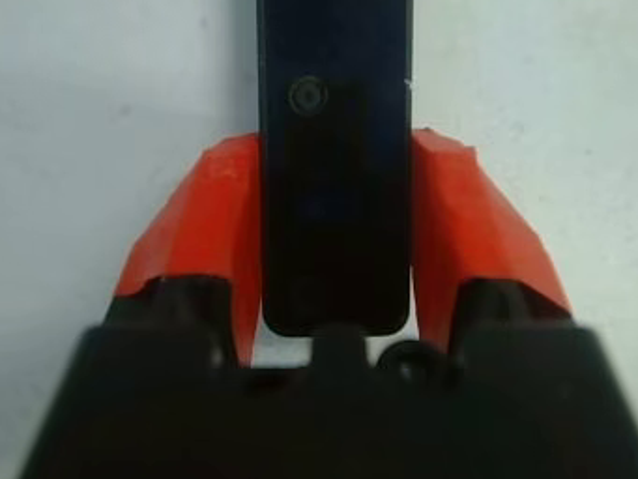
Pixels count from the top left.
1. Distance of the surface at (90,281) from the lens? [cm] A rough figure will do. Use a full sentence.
From the viewpoint of this photo, the surface at (90,281) is 12 cm away.
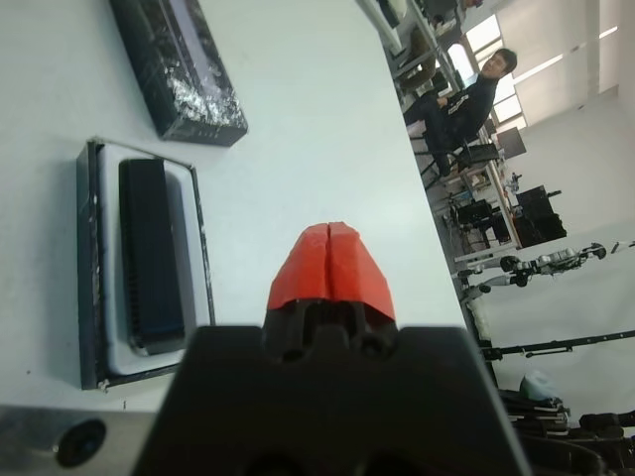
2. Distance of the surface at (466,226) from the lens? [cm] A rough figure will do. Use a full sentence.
From the viewpoint of this photo, the surface at (466,226) is 482 cm away.
